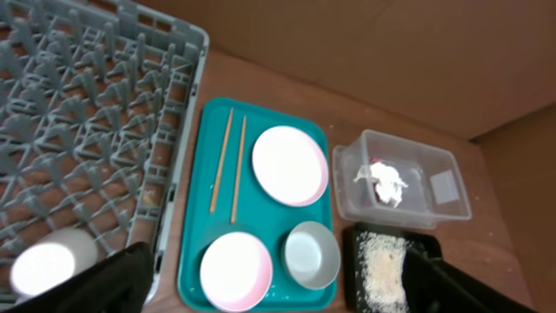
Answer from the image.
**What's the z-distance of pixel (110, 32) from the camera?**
514 millimetres

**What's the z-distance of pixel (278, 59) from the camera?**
705 millimetres

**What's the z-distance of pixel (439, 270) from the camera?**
75 millimetres

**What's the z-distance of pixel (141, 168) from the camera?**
486 millimetres

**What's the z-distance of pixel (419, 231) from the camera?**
733 millimetres

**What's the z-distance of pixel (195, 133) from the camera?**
565 millimetres

